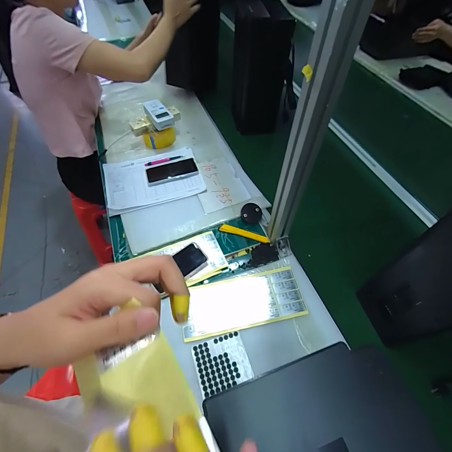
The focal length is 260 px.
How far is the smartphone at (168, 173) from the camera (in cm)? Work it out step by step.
Edges: (146, 177), (196, 164)
Actual size parallel to the image plane ≈ 16.5 cm
Apparent size = √((196 − 146)² + (177 − 164)²) = 52 px
Depth = focal length × actual size / apparent size = 260 × 16.5 / 52 = 82.5 cm
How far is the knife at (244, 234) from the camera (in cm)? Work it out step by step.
Edges: (220, 226), (269, 240)
Actual size parallel to the image plane ≈ 14.1 cm
Apparent size = √((269 − 220)² + (240 − 226)²) = 51 px
Depth = focal length × actual size / apparent size = 260 × 14.1 / 51 = 71.9 cm
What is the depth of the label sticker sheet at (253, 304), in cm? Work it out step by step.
Edges: (182, 325), (302, 297)
Actual size parallel to the image plane ≈ 28.6 cm
Apparent size = √((302 − 182)² + (325 − 297)²) = 123 px
Depth = focal length × actual size / apparent size = 260 × 28.6 / 123 = 60.5 cm
